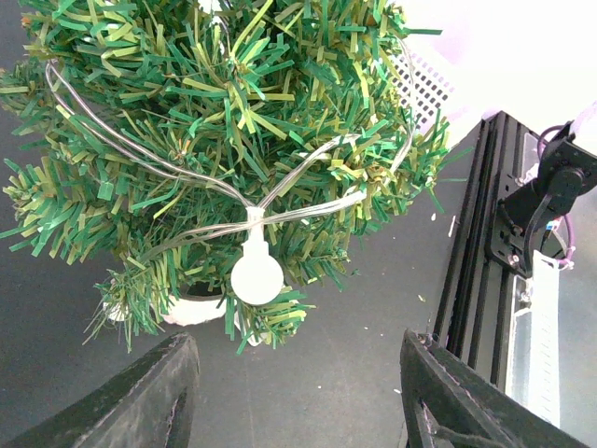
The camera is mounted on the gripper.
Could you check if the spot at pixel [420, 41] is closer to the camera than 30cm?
No.

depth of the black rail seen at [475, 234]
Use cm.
50.6cm.

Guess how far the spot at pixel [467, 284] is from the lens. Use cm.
45.0cm.

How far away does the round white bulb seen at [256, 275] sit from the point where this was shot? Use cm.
10.8cm.

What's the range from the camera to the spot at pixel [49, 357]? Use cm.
25.6cm.

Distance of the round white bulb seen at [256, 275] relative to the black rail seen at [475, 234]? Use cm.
47.3cm.

